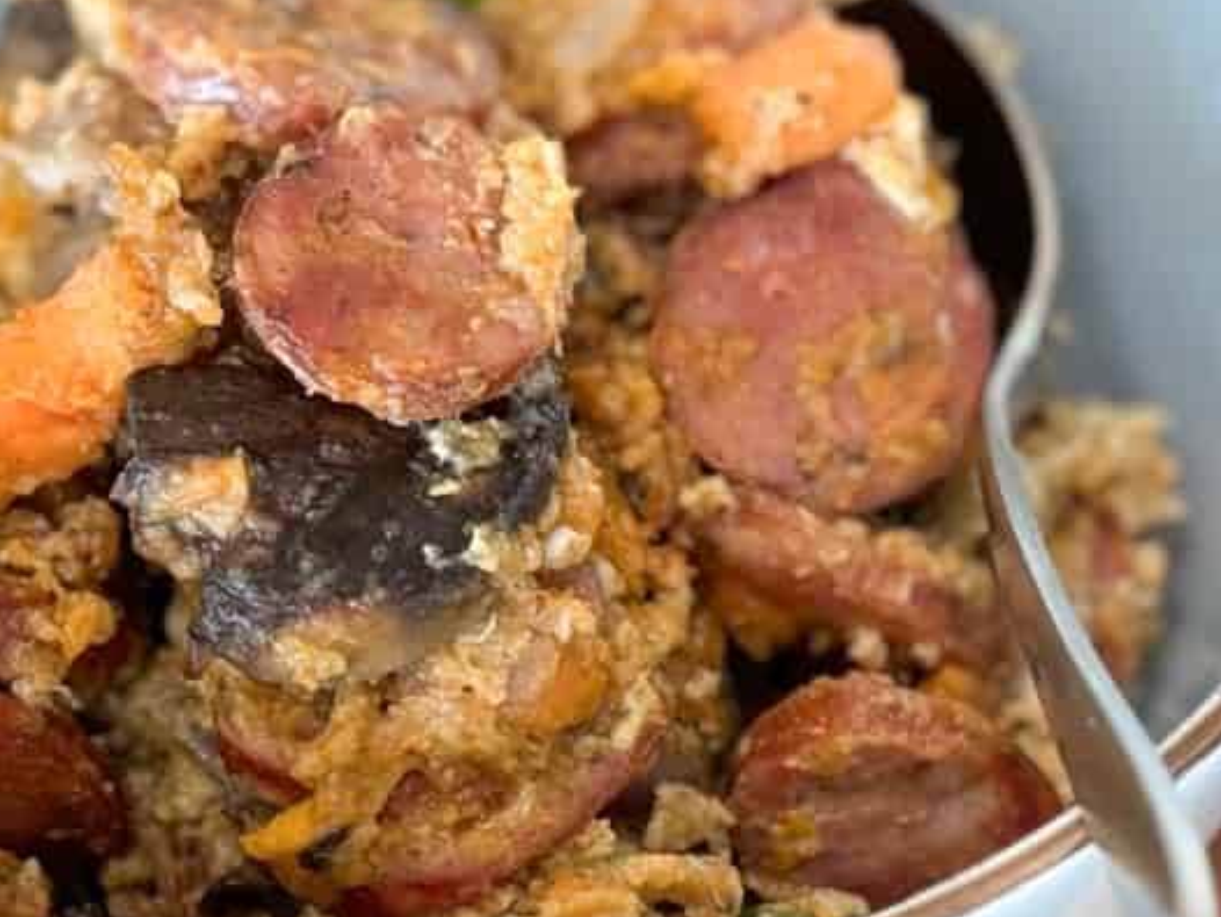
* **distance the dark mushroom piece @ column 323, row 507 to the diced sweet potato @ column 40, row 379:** 1 inch
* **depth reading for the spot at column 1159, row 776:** 13 inches
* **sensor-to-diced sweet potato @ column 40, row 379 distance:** 14 inches
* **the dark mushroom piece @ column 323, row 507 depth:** 14 inches
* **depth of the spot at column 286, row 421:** 14 inches
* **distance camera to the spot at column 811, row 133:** 15 inches
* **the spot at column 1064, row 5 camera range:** 17 inches
